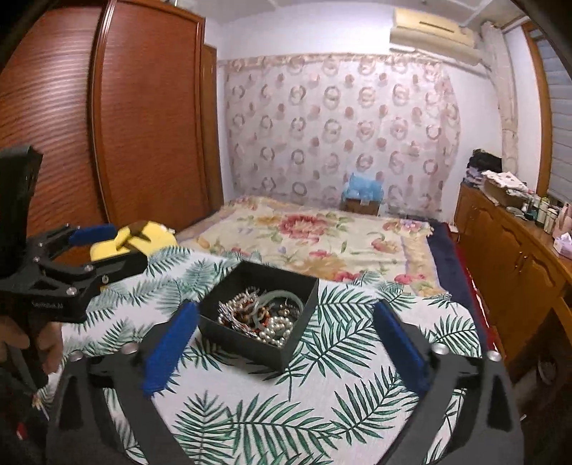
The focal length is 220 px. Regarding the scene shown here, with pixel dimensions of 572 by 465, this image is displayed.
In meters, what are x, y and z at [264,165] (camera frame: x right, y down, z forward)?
(-0.217, -0.687, 2.203)

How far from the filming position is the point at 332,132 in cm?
187.0

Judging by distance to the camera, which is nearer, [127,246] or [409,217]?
[127,246]

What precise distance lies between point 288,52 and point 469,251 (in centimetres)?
243.6

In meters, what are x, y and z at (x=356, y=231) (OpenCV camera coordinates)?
(0.393, -0.008, 1.184)

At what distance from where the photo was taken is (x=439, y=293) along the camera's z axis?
672 millimetres

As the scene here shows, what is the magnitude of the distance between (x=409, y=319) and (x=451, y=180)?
203.6 centimetres

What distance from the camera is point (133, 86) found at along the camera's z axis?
676 mm

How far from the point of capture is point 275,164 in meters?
2.164

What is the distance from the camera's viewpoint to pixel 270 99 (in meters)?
1.883

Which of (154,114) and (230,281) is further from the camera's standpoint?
(154,114)

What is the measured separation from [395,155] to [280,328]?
1.989 m

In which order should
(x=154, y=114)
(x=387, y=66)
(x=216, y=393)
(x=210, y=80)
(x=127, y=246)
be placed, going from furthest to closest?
1. (x=210, y=80)
2. (x=387, y=66)
3. (x=154, y=114)
4. (x=127, y=246)
5. (x=216, y=393)

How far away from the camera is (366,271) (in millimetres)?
854

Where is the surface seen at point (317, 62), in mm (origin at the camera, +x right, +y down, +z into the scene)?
(294, -1590, 1598)

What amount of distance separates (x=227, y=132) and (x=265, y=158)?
530 millimetres

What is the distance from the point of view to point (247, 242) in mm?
1083

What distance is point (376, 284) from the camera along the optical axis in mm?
671

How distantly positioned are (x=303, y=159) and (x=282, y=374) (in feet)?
6.680

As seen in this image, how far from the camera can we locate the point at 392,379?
7.88 inches

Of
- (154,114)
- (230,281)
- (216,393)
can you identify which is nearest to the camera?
(216,393)

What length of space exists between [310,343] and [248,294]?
134 mm

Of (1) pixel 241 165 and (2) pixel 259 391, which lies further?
(1) pixel 241 165
